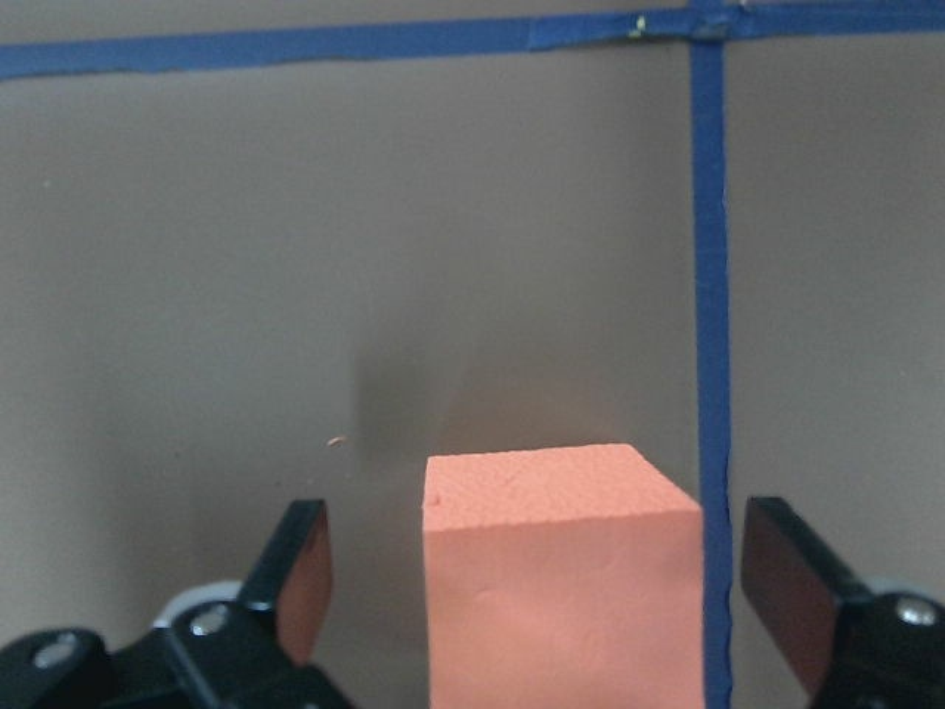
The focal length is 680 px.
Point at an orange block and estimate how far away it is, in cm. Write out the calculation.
Position in the image: (563, 553)
Opposite edges: (427, 578), (702, 576)
Span in pixels = √((702 - 427)² + (578 - 576)²) = 275 px
True span ≈ 5.5 cm
Depth = focal length × true span / span in pixels = 680 × 5.5 / 275 = 13.6 cm
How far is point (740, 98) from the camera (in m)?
0.193
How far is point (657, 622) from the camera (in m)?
0.136
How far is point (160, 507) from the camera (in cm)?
18.8
